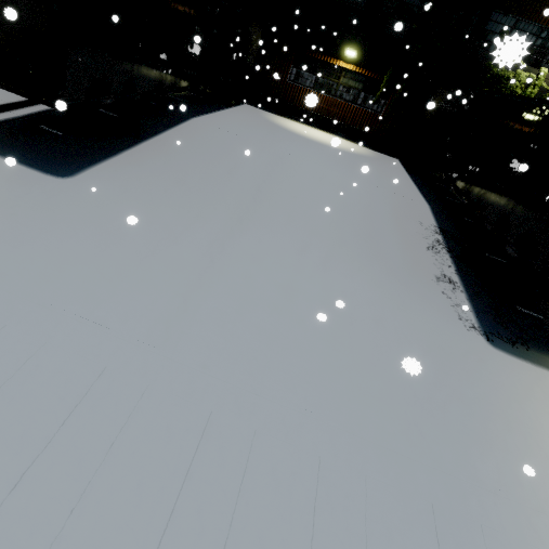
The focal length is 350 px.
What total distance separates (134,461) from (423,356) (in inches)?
194

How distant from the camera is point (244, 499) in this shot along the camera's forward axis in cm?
361

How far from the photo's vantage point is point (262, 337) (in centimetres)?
543

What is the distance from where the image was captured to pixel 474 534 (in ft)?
13.7

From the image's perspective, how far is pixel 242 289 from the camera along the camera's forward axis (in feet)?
20.1

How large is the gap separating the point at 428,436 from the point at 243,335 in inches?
115

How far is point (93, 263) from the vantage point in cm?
542

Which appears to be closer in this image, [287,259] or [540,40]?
[287,259]

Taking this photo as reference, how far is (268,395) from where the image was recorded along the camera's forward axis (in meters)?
4.64

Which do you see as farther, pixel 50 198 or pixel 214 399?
pixel 50 198

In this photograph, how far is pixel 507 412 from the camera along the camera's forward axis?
592 centimetres

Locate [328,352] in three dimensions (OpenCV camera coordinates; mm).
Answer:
(841, 1233, 5620)

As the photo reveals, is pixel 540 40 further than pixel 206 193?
Yes

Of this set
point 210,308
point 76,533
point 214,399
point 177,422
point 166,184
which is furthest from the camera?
point 166,184

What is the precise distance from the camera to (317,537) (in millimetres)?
3584

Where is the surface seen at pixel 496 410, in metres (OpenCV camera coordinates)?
(3.51, 2.16, 5.86)

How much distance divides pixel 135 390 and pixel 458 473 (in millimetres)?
4237

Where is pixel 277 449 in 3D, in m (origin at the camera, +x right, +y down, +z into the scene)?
(0.02, 2.05, 4.12)

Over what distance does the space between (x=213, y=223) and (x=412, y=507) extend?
229 inches

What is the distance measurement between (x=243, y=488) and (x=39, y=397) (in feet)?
7.95

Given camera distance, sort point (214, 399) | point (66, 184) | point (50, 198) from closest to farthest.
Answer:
point (214, 399), point (50, 198), point (66, 184)

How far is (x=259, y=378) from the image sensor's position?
189 inches

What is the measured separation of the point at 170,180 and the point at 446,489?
7905 millimetres
